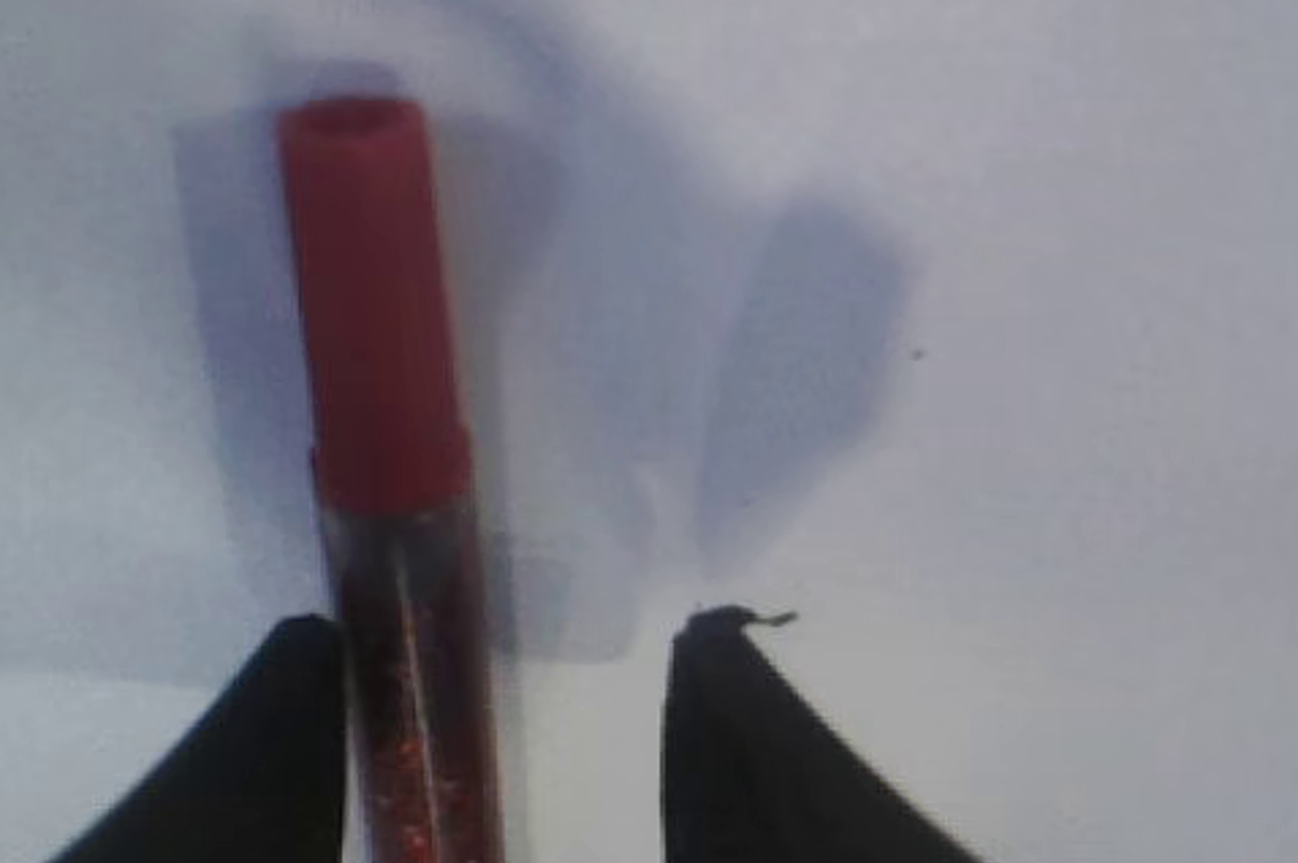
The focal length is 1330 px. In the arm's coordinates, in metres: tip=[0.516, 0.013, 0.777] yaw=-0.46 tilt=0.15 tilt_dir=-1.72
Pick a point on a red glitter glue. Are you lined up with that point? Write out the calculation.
Red glitter glue: pixel (389, 565)
Going straight down, the gripper lands at: (506, 681)
Gap right in the image ≈ -0.010 m
Gap up in the image ≈ 0.016 m
Image right, in the arm's axes = (cos(yaw), sin(yaw)) = (cos(-0.46), sin(-0.46)) = (0.896, -0.444)
Image up, in the arm's axes = (-sin(yaw), cos(yaw)) = (0.444, 0.896)
Move = gap right × image right + gap up × image up = -0.010 × (0.896, -0.444) + 0.016 × (0.444, 0.896) = (-0.002, 0.019) m
Target = tip + move = (0.516, 0.013) + (-0.002, 0.019) = (0.514, 0.032) m
Length of the move = √((-0.002)² + 0.019²) = 0.019 m
Lined up (within 0.02 m)? 0.019 < 0.02, so yes
